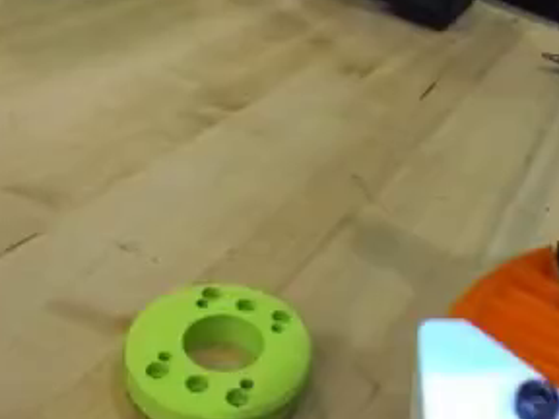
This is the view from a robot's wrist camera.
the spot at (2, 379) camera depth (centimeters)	37.1
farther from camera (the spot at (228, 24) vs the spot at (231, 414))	spot at (228, 24)
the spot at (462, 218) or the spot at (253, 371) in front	spot at (253, 371)
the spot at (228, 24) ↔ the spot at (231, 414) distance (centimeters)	53.4
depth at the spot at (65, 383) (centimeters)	37.3
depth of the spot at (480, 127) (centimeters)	67.4
